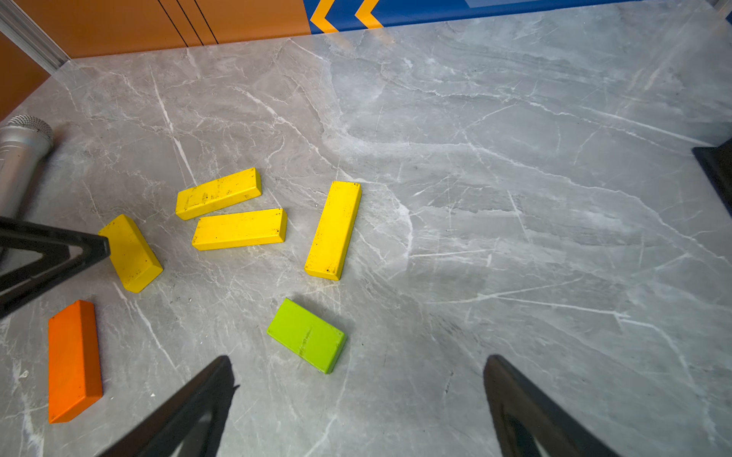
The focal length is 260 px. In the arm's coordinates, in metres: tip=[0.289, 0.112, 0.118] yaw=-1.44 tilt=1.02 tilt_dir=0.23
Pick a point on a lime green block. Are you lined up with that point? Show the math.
Lime green block: at (298, 329)
Going straight down, the gripper lands at: (383, 380)
Error right in the picture ≈ -0.063 m
Error up in the picture ≈ 0.033 m
Picture right, in the arm's axes = (cos(yaw), sin(yaw)) = (cos(-1.44), sin(-1.44)) = (0.130, -0.991)
Picture up, in the arm's axes = (-sin(yaw), cos(yaw)) = (0.991, 0.130)
Move = error right × picture right + error up × picture up = -0.063 × (0.130, -0.991) + 0.033 × (0.991, 0.130) = (0.025, 0.067) m
New position = tip + move = (0.289, 0.112) + (0.025, 0.067) = (0.314, 0.179) m
Distance to move = √(0.025² + 0.067²) = 0.072 m
Lined up (within 0.02 m)? 0.072 ≥ 0.02, so no
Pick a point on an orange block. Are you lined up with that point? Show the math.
Orange block: at (74, 372)
Going straight down, the gripper lands at: (383, 380)
Error right in the picture ≈ -0.251 m
Error up in the picture ≈ 0.005 m
Picture right, in the arm's axes = (cos(yaw), sin(yaw)) = (cos(-1.44), sin(-1.44)) = (0.130, -0.991)
Picture up, in the arm's axes = (-sin(yaw), cos(yaw)) = (0.991, 0.130)
Move = error right × picture right + error up × picture up = -0.251 × (0.130, -0.991) + 0.005 × (0.991, 0.130) = (-0.028, 0.249) m
New position = tip + move = (0.289, 0.112) + (-0.028, 0.249) = (0.261, 0.361) m
Distance to move = √((-0.028)² + 0.249²) = 0.251 m
Lined up (within 0.02 m)? 0.251 ≥ 0.02, so no
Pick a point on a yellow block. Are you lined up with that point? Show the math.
Yellow block: at (326, 258)
Going straight down, the gripper lands at: (383, 380)
Error right in the picture ≈ -0.045 m
Error up in the picture ≈ 0.087 m
Picture right, in the arm's axes = (cos(yaw), sin(yaw)) = (cos(-1.44), sin(-1.44)) = (0.130, -0.991)
Picture up, in the arm's axes = (-sin(yaw), cos(yaw)) = (0.991, 0.130)
Move = error right × picture right + error up × picture up = -0.045 × (0.130, -0.991) + 0.087 × (0.991, 0.130) = (0.080, 0.056) m
New position = tip + move = (0.289, 0.112) + (0.080, 0.056) = (0.369, 0.168) m
Distance to move = √(0.080² + 0.056²) = 0.098 m
Lined up (within 0.02 m)? 0.098 ≥ 0.02, so no
